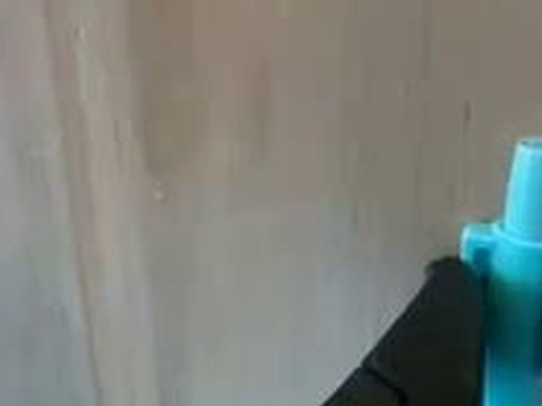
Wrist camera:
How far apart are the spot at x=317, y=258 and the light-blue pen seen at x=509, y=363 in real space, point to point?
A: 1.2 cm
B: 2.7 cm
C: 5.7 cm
B
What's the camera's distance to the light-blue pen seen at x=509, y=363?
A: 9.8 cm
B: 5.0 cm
A
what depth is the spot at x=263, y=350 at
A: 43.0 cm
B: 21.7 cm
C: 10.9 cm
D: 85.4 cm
C
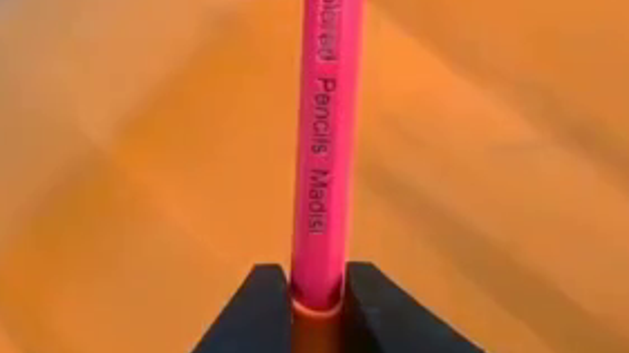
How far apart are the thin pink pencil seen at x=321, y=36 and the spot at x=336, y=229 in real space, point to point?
2.5 cm
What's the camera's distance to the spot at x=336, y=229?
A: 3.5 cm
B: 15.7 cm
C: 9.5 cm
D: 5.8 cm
C
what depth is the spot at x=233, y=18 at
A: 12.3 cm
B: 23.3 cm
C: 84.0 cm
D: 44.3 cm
B
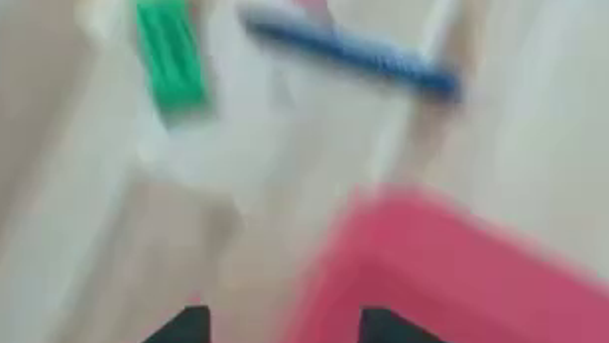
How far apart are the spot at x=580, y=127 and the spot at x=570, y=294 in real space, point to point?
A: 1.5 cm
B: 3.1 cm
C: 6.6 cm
C
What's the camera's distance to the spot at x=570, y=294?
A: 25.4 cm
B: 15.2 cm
A
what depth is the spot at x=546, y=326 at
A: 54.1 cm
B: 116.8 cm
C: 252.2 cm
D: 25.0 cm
D
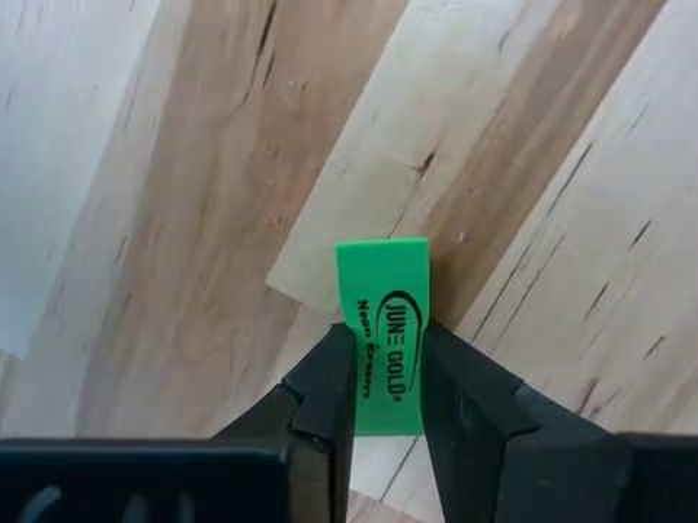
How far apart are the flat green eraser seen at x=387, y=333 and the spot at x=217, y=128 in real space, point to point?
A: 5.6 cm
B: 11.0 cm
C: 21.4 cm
A
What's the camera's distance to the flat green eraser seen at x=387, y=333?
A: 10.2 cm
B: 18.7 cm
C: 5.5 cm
A
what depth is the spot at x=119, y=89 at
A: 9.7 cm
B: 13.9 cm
A
